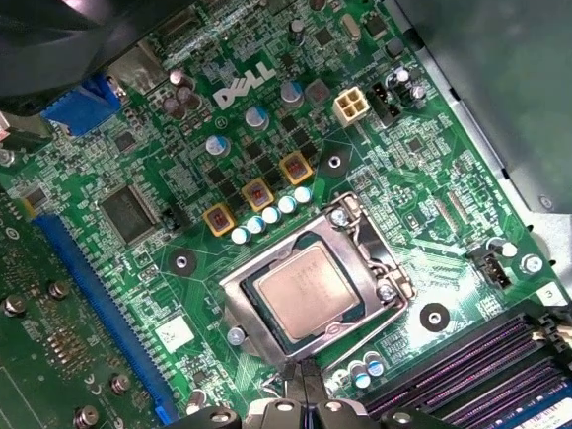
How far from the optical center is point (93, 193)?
6.39 inches

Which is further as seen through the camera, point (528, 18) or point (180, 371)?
point (180, 371)

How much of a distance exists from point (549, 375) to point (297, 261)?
0.11 meters

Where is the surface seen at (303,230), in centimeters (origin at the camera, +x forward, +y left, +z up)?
(15.4, -0.7, -0.6)

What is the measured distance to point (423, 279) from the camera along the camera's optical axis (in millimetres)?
158

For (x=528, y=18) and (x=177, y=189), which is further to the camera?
(x=177, y=189)

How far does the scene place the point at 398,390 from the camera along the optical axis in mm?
154

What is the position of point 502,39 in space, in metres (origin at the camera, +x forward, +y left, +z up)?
(0.122, -0.067, 0.054)

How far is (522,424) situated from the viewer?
14.0 cm

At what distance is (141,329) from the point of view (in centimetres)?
16.2

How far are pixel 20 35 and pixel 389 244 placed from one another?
13.7cm

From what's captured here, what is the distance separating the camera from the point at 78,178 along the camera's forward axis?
0.16m

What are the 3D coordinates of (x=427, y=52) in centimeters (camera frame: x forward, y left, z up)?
(16.6, -5.9, 6.8)

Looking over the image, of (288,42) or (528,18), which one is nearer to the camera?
(528,18)

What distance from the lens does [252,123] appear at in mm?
152

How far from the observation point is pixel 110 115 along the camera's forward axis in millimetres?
161

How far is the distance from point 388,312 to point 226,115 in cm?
10.3

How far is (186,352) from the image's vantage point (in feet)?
0.53

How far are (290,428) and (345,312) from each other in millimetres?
65

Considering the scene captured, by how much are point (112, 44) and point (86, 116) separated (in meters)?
0.05

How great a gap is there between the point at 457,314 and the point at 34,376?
0.495 ft
